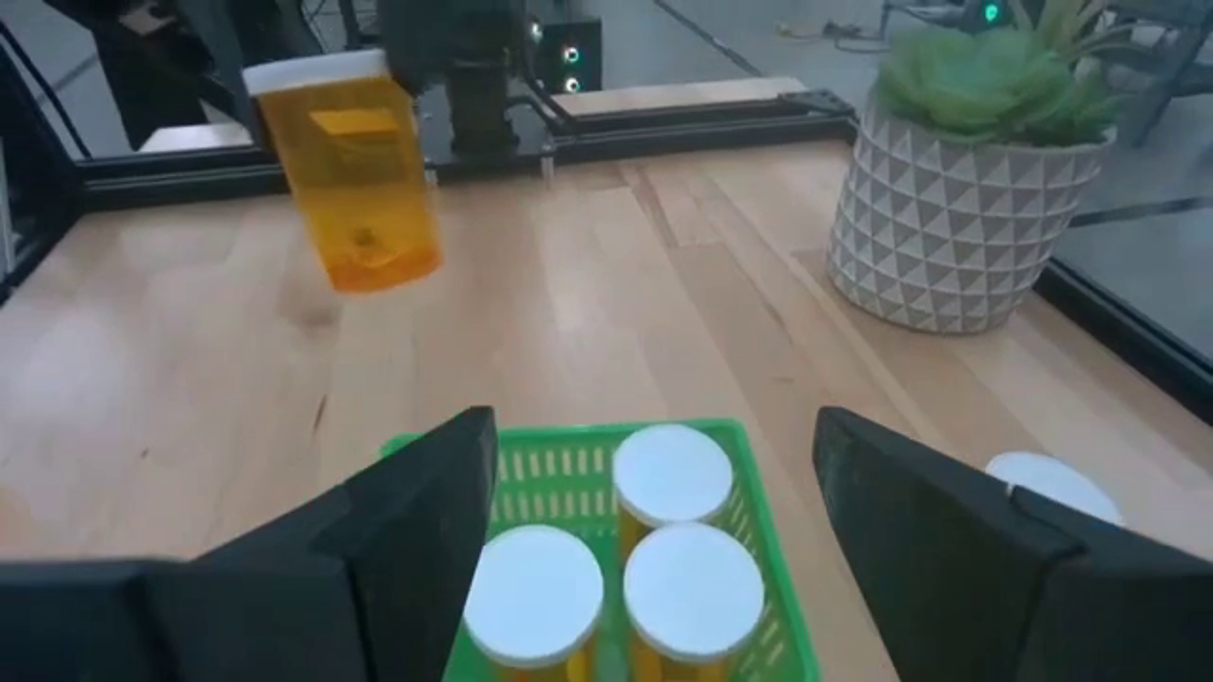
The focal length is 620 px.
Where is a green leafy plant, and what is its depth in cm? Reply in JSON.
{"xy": [988, 86], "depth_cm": 31.8}
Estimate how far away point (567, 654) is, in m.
0.180
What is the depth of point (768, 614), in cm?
20.6
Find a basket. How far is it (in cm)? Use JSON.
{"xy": [554, 461], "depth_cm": 27.1}
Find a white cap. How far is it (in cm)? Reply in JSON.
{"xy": [692, 578], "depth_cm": 19.6}
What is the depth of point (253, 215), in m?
0.513
